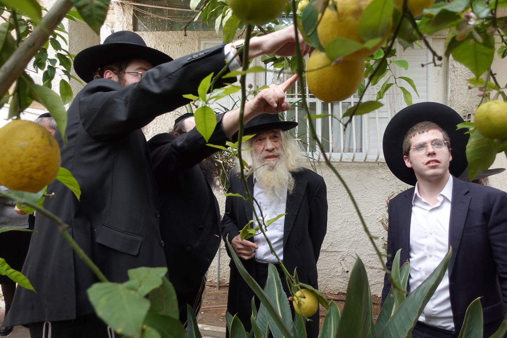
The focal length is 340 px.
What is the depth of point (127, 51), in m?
1.176
